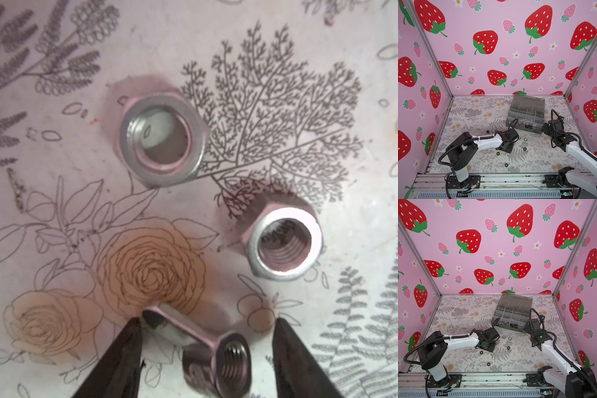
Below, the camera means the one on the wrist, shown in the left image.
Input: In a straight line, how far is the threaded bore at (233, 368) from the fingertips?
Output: 0.5 in
